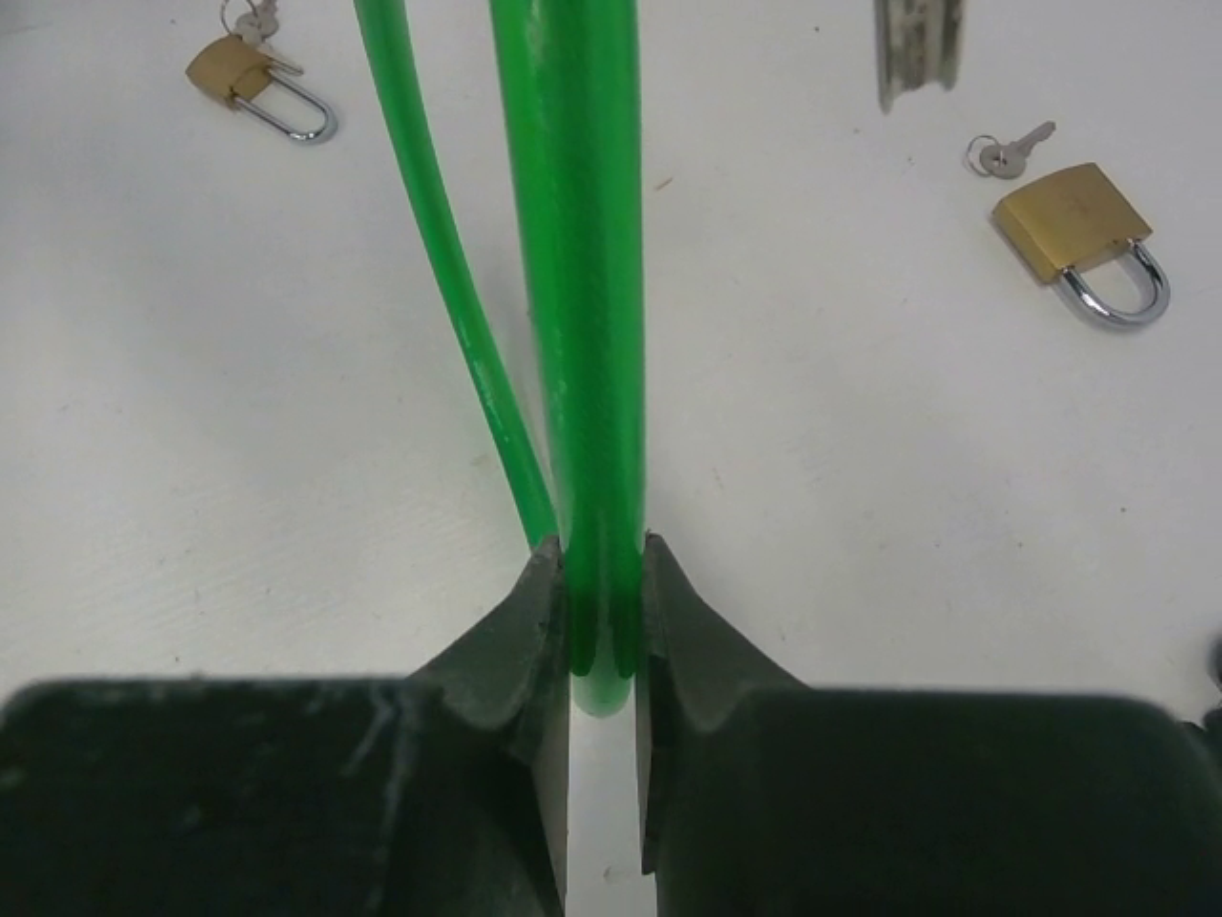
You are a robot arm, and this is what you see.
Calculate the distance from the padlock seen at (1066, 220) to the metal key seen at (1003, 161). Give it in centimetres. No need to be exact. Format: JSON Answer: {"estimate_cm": 5}
